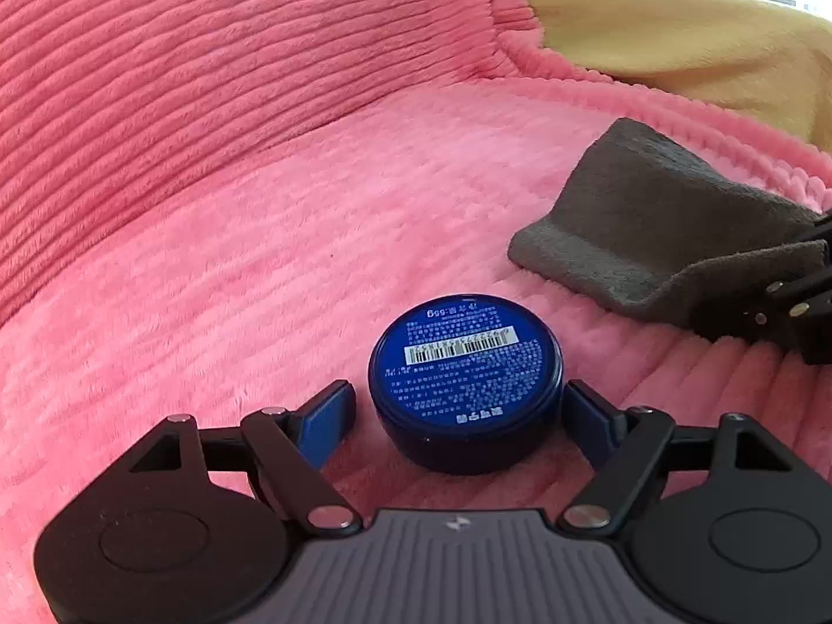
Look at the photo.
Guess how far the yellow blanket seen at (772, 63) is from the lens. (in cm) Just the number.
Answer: 33.1
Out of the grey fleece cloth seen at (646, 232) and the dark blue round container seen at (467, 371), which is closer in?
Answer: dark blue round container
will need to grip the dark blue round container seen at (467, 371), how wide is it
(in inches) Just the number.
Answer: 2.3
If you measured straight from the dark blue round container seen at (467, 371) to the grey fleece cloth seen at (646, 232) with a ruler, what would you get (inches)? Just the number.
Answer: 4.9
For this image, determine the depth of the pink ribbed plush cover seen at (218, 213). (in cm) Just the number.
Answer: 29.0
